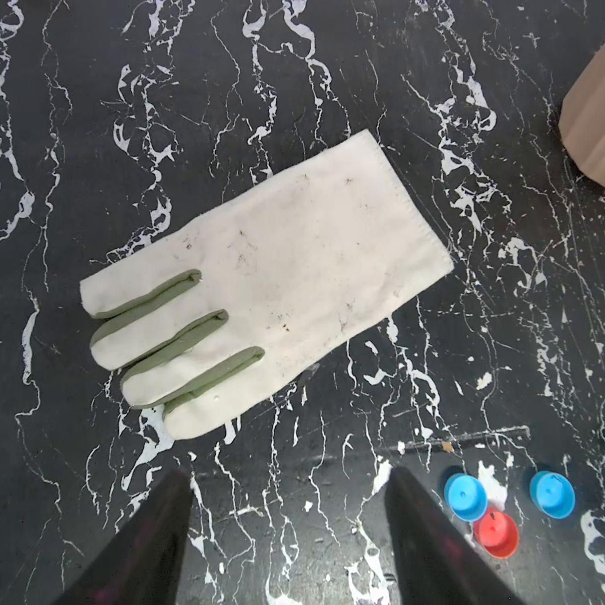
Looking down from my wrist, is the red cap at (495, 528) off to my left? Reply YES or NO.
NO
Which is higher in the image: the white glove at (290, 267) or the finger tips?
In the image, the white glove at (290, 267) appears higher than the finger tips.
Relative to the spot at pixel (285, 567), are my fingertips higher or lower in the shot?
The fingertips are higher in the shot.
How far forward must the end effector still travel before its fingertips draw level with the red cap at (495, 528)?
7.5 centimetres ahead.
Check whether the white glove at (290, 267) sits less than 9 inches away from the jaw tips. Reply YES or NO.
YES
